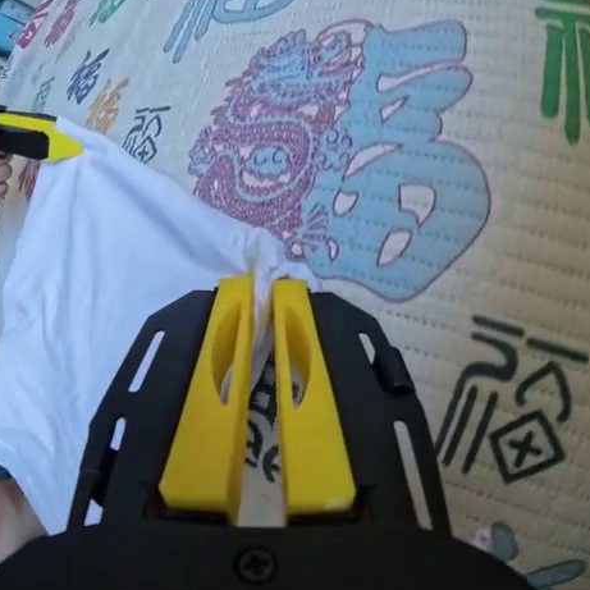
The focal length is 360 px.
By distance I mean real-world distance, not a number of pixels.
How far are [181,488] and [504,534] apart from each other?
168 mm

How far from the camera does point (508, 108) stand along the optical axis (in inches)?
6.12

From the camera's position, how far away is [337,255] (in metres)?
0.19

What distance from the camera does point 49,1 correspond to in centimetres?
59.2

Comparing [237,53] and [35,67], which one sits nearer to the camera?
[237,53]

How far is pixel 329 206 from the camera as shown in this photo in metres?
0.19

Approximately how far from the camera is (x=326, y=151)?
0.642 feet

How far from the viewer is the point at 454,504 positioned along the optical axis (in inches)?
5.90

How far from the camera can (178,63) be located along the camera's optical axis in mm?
268

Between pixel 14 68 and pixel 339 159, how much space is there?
3.074ft

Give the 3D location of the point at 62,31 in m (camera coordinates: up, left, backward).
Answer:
(0.487, 0.418, -0.465)

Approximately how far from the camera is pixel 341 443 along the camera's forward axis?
7.0cm

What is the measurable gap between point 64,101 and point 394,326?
48.7cm

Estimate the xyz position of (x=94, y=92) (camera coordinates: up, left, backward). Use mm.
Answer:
(234, 228, -335)

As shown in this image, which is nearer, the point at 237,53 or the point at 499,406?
the point at 499,406

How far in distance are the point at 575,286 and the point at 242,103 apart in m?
0.23

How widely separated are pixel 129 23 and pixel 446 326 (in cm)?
46.0

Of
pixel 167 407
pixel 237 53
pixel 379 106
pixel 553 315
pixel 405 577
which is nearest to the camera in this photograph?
pixel 405 577

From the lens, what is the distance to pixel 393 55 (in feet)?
0.60

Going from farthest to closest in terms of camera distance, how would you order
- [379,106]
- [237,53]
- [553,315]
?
[237,53]
[379,106]
[553,315]

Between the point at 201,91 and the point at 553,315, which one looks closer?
the point at 553,315

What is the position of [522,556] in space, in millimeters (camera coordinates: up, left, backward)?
(-128, -116, -131)

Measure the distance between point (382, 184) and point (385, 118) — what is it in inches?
1.57
